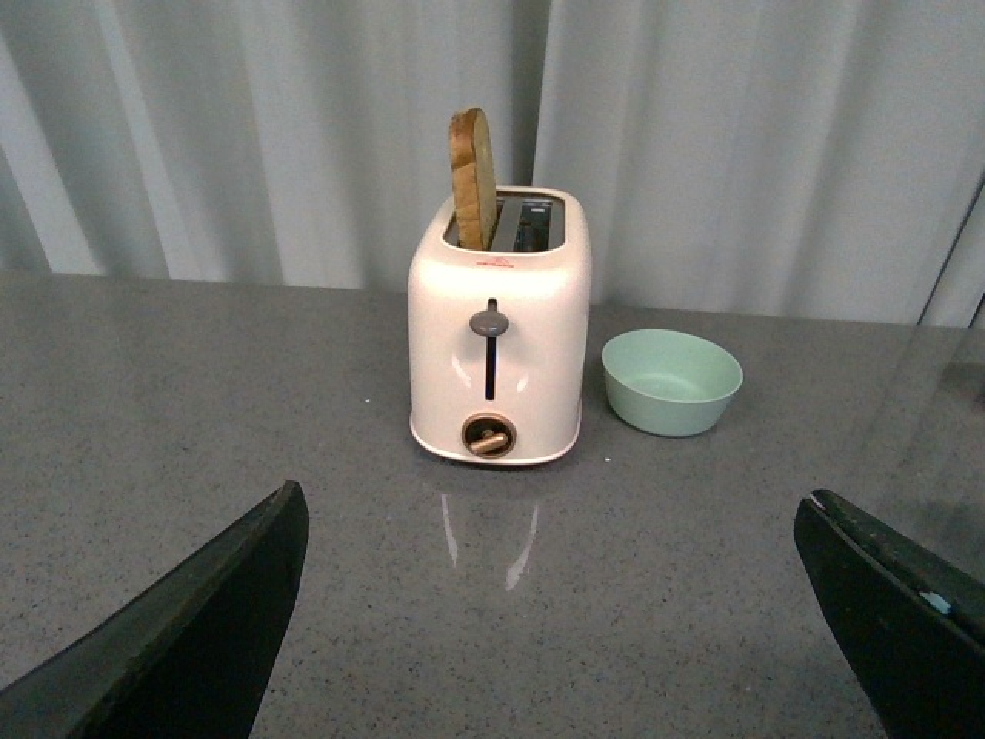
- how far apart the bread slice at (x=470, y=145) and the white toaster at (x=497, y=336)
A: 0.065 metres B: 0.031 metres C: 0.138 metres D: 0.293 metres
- C: 0.138 metres
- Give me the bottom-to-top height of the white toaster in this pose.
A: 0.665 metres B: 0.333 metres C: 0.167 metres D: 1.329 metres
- C: 0.167 metres
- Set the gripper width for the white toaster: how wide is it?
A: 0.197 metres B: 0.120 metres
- B: 0.120 metres
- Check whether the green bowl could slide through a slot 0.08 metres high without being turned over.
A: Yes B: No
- A: Yes
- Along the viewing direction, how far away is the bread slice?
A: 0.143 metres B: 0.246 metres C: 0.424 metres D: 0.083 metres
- C: 0.424 metres
